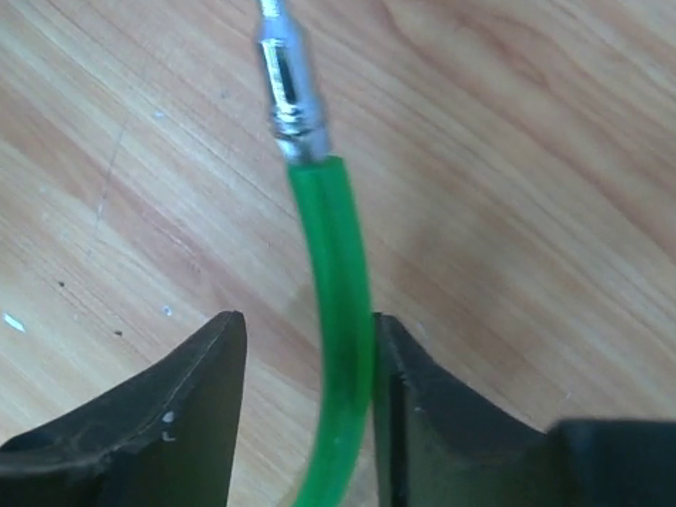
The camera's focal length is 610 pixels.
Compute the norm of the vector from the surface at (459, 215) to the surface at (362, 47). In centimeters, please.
About 5.0 centimeters

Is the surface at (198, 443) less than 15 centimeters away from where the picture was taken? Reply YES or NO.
YES

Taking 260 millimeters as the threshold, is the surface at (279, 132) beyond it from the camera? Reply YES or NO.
NO

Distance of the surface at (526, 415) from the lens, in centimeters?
About 16.5 centimeters

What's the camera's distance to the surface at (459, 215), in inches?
About 6.3 inches

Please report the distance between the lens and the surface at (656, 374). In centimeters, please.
About 15.7 centimeters

